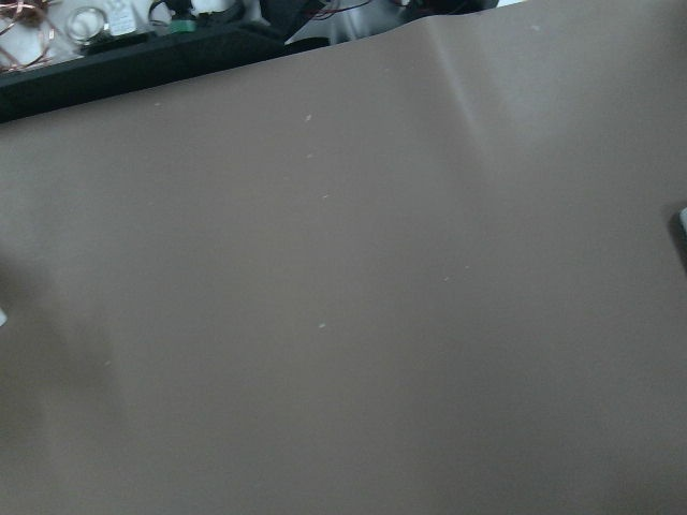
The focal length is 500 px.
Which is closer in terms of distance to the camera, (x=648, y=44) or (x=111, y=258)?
(x=111, y=258)

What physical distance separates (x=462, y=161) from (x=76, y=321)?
1.375 ft

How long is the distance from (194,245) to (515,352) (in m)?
0.334

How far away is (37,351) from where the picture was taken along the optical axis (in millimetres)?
485

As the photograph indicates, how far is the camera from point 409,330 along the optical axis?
488mm

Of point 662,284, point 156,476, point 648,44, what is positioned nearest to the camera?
point 156,476

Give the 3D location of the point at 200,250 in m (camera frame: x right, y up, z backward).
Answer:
(-0.145, 0.010, -0.502)

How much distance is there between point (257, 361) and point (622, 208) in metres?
0.399

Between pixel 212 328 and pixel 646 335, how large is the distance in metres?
0.425

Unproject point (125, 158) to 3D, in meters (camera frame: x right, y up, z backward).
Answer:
(-0.228, 0.106, -0.519)

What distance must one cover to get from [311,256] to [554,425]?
28.3 centimetres

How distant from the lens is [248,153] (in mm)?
520

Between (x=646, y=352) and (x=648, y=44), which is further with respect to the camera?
(x=648, y=44)

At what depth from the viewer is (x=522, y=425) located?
1.552 feet

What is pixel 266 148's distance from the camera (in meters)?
0.521

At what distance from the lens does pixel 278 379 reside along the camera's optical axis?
48.0cm

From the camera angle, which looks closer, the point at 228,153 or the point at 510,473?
the point at 510,473

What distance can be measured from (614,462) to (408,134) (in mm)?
377

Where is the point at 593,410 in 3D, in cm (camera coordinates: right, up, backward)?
(23.7, -14.3, -47.5)

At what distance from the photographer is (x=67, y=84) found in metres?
0.502

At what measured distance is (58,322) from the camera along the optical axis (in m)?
0.490

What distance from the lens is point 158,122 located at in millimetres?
526

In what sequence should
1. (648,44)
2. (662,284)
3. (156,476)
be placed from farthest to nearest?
(648,44), (662,284), (156,476)
